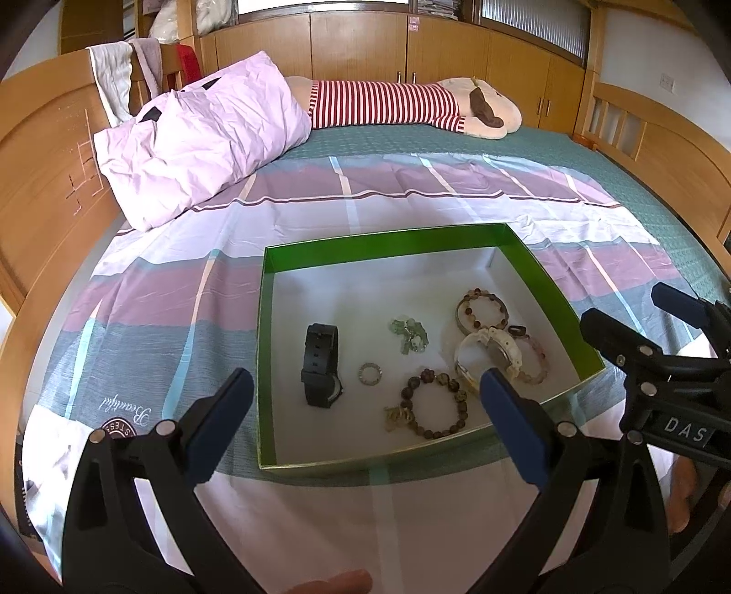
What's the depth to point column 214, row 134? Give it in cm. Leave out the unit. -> 44.3
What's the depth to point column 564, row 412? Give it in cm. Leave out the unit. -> 21.2
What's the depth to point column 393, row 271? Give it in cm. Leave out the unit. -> 31.9
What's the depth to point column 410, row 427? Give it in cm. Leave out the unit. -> 21.8
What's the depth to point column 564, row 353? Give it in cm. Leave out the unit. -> 22.3
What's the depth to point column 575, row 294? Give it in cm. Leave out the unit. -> 31.9
